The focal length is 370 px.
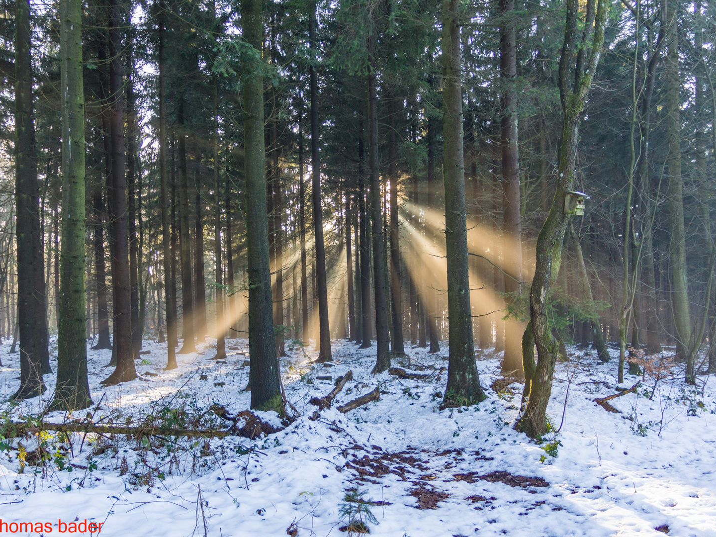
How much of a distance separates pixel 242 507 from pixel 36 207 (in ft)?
40.1

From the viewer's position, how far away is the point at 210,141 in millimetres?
15929

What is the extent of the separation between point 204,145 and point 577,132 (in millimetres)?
14974

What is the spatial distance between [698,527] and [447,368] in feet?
28.4

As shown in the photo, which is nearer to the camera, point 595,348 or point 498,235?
point 498,235

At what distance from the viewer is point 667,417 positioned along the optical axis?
771cm

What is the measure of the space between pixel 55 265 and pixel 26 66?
50.7 feet

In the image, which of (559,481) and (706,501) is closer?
(706,501)

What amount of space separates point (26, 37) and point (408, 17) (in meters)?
8.85

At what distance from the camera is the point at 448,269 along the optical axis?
8.21 metres

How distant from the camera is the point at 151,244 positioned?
23.7 metres

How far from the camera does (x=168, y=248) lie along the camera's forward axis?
15.0m

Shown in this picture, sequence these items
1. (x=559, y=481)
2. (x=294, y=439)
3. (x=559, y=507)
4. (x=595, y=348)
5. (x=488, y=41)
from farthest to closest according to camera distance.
(x=595, y=348) → (x=488, y=41) → (x=294, y=439) → (x=559, y=481) → (x=559, y=507)

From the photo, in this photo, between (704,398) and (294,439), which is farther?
(704,398)

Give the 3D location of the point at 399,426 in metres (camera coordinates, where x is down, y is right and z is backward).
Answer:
(3.40, 0.89, -7.99)

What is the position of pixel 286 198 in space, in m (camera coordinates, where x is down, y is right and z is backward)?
(-3.44, -3.53, -18.29)

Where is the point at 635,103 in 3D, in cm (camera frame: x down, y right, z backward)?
(-426, 715, -971)

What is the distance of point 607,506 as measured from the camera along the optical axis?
3.99 m

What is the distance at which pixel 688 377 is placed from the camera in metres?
10.2

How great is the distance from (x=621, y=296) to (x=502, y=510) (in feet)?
41.3

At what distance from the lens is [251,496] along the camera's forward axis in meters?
4.05

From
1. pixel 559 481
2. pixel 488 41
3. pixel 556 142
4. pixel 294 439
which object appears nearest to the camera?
pixel 559 481

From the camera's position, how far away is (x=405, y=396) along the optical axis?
9.47m
